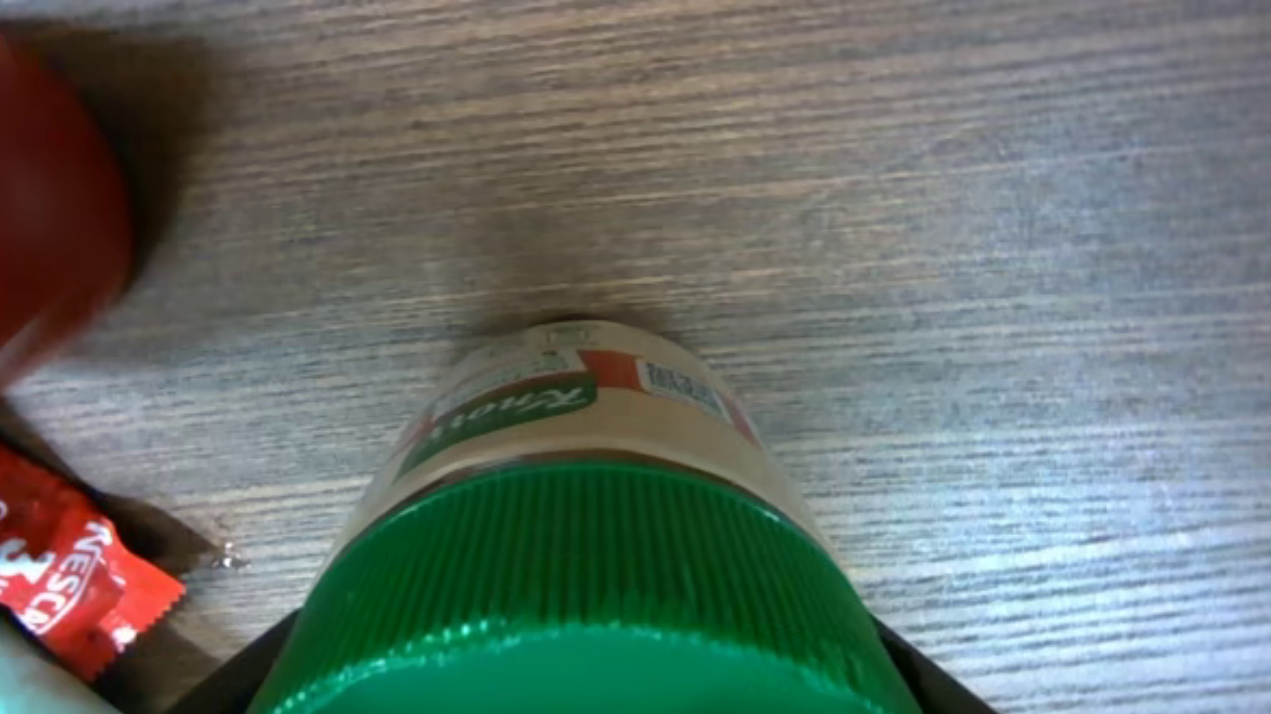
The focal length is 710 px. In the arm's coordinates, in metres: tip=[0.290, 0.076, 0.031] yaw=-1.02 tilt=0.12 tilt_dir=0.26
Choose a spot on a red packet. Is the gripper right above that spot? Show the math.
Red packet: pixel (9, 537)
Spot straight below the gripper: (579, 496)
Gap right in the picture ≈ -0.100 m
Gap up in the picture ≈ -0.001 m
Picture right, in the arm's axes = (cos(yaw), sin(yaw)) = (cos(-1.02), sin(-1.02)) = (0.523, -0.852)
Picture up, in the arm's axes = (-sin(yaw), cos(yaw)) = (0.852, 0.523)
Move = gap right × picture right + gap up × picture up = -0.100 × (0.523, -0.852) + (-0.001) × (0.852, 0.523) = (-0.053, 0.085) m
New position = tip + move = (0.290, 0.076) + (-0.053, 0.085) = (0.237, 0.161) m
Length of the move = √((-0.053)² + 0.085²) = 0.100 m
Lined up (within 0.02 m)? 0.100 ≥ 0.02, so no
